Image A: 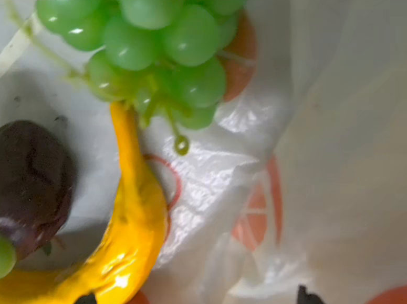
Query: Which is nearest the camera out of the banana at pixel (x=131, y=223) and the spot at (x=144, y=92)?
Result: That's the spot at (x=144, y=92).
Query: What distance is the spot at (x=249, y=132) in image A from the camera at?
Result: It's roughly 15.2 cm from the lens.
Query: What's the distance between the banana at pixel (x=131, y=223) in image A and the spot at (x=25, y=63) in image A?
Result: Somewhere around 9.5 cm.
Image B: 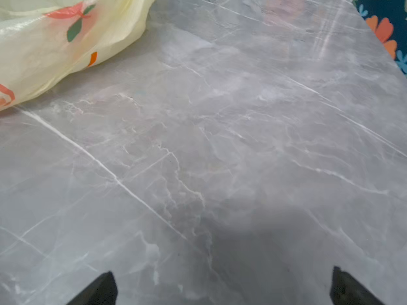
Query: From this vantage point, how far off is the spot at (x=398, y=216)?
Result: 16.0 cm.
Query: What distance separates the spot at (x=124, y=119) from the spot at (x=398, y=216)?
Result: Best guess: 24.9 cm.
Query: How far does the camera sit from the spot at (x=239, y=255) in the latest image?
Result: Depth: 15.5 cm.
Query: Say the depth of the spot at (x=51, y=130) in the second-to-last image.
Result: 17.8 cm.
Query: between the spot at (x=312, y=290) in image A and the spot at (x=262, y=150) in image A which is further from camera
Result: I think the spot at (x=262, y=150) in image A.
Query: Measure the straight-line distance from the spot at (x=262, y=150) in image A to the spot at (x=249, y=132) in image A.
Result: Roughly 0.9 cm in a straight line.
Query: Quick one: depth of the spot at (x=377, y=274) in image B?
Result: 14.2 cm or so.
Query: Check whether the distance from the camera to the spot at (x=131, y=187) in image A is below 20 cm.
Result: yes
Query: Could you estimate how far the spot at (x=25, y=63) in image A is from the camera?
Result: I'd say 17.3 cm.
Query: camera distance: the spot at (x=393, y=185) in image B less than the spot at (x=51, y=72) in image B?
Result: yes
